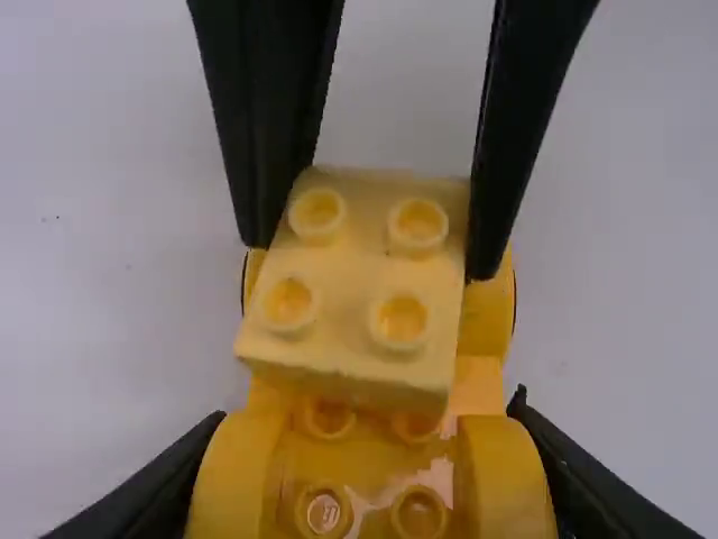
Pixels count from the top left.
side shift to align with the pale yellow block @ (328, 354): 7 mm to the left
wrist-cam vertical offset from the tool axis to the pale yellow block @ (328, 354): 30 mm up
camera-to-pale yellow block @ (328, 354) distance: 71 mm
